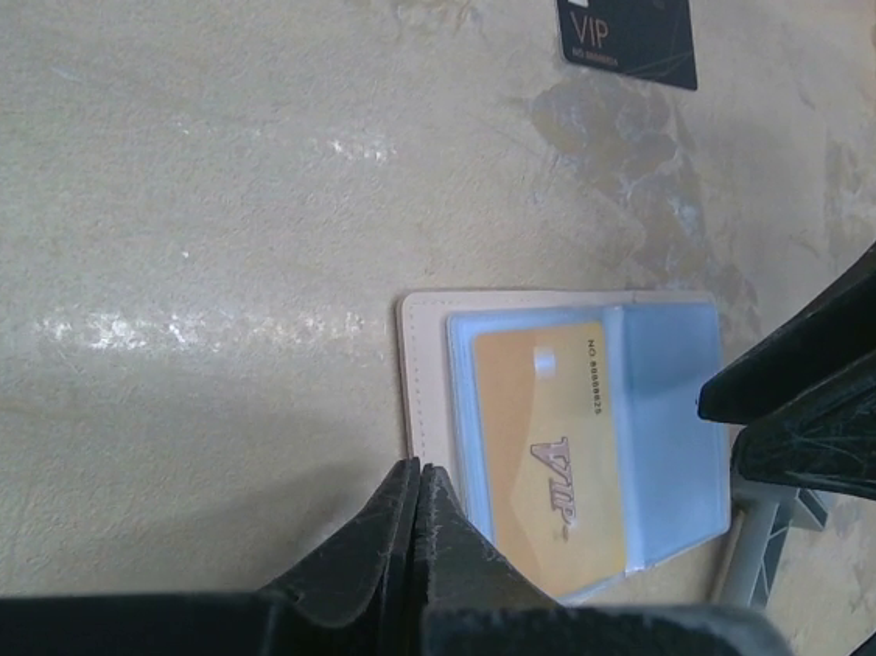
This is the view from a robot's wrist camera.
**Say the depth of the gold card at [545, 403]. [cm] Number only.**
18.8

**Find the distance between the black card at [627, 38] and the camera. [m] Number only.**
0.231

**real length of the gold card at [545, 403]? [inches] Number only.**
3.3

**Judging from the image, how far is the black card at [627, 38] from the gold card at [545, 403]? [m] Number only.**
0.150

